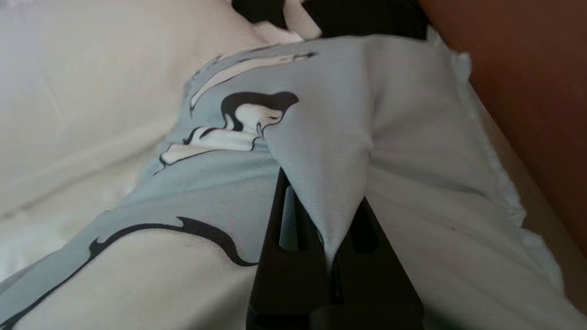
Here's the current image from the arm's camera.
Q1. depth of the surface at (15, 122)
Tell me briefly.
A1. About 17.6 inches from the camera.

Q2. The surface at (33, 20) — depth? Tell me briefly.
A2. Roughly 20.7 inches.

Q3. When you look at this picture and think about how far things are from the camera, which would you say is nearer, the surface at (279, 28) or the surface at (14, 189)? Tell me briefly.
A3. It's the surface at (14, 189).

Q4. Say which is more distant from the camera: the surface at (74, 194) or the surface at (10, 95). Tell me briefly.
A4. I think the surface at (74, 194).

Q5. what is distance of the surface at (42, 226) to the camera
Tell me briefly.
A5. Roughly 18.9 inches from the viewpoint.

